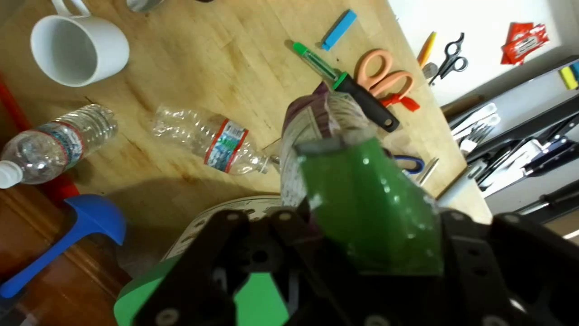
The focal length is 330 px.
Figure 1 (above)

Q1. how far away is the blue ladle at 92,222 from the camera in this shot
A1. Approx. 40.1 cm

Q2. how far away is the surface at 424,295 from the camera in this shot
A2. Approx. 8.8 cm

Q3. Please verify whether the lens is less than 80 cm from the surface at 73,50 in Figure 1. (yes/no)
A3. Yes

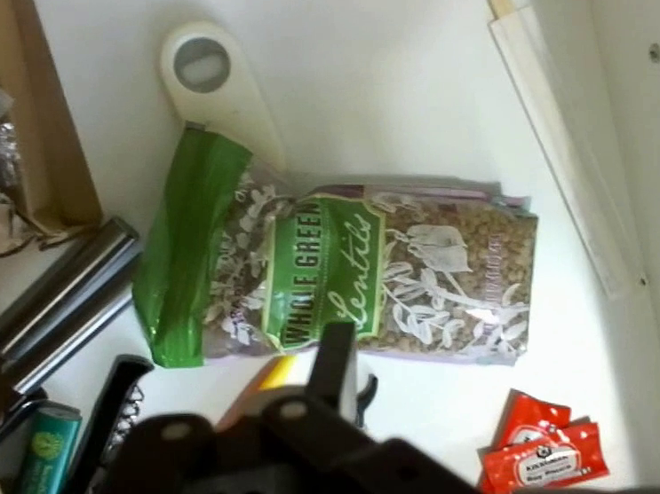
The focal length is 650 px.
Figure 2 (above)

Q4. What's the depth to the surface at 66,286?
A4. Approx. 37.7 cm

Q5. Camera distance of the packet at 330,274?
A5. Approx. 33.9 cm

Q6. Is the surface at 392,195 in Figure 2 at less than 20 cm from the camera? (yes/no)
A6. No

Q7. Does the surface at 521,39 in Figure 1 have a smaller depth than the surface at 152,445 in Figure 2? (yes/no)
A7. No

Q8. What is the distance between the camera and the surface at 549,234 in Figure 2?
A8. Approx. 38.6 cm

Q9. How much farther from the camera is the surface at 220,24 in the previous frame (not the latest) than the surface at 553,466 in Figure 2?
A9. 7.7 cm

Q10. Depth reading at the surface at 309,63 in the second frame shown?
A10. Approx. 37.8 cm

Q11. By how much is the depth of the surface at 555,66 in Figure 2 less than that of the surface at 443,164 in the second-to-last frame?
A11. 16.8 cm

